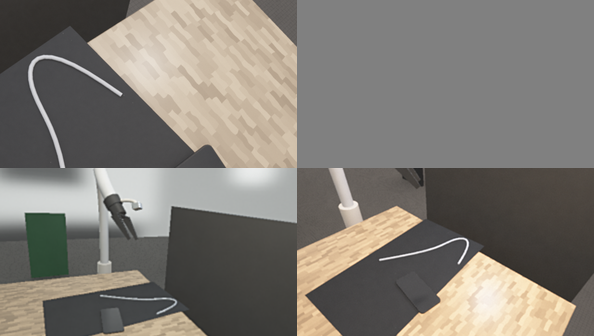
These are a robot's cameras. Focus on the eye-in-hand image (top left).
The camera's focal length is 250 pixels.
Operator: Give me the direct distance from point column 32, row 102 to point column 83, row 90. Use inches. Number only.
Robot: 3.1
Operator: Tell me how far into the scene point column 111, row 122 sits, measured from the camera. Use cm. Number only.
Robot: 40.7
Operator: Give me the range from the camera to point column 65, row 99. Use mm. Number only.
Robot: 403
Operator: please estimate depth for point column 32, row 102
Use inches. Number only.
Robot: 15.4
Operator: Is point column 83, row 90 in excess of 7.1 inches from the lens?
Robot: yes
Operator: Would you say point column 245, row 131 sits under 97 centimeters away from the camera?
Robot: yes
